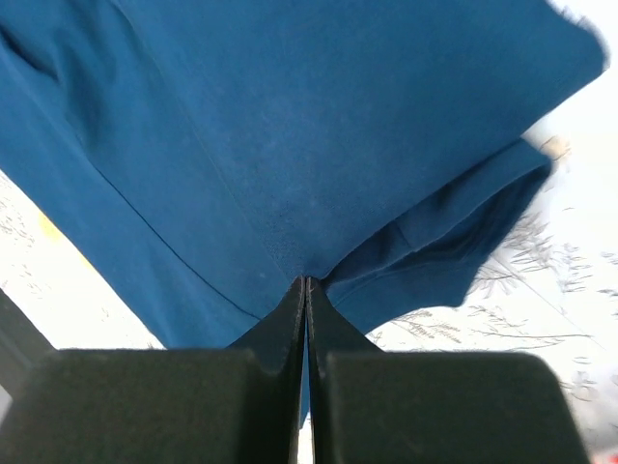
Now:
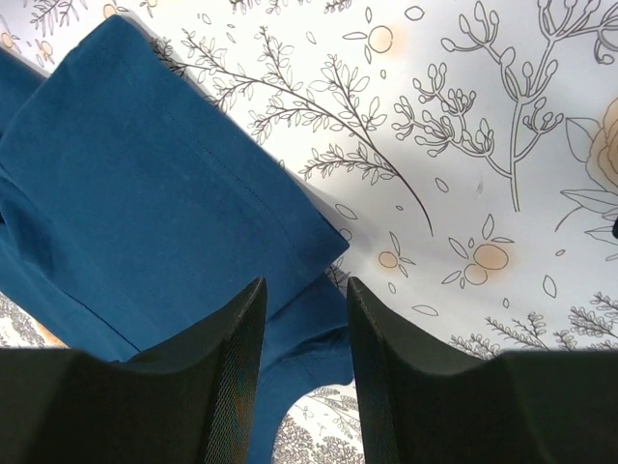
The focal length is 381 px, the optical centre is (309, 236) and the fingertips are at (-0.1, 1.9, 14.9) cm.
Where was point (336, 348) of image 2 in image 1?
[468, 255]
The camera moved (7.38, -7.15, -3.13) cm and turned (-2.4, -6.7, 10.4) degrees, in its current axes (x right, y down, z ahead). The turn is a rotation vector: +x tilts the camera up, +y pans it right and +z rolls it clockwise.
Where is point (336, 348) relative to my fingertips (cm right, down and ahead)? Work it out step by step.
Same point in image 1: (468, 255)
Lens distortion: small
Corrected for the turn = (468, 255) rotated by (2.4, 6.7, -10.4) degrees = (523, 205)
Disparity in x = 523 - 336 = 187 px
Pixels from centre = 523 - 309 = 214 px
Depth = (focal length * move right - pixels from centre * move ahead) / disparity = (381 * 7.38 - 214 * (-3.13)) / 187 = (2811.78 - (-669.82)) / 187 = 3481.6 / 187 = 18.6 cm
Right of the camera = (x - centre x) * depth / focal length = (336 - 309) * 18.6 / 381 = 1.3 cm
Down from the camera = (y - centre y) * depth / focal length = (348 - 236) * 18.6 / 381 = 5.5 cm
Offset = (right, down, depth) - fingertips = (1.3, 5.5, 18.6) - (-0.1, 1.9, 14.9) = (1.4, 3.6, 3.7) cm
Would the fingertips close on that exact spot? no
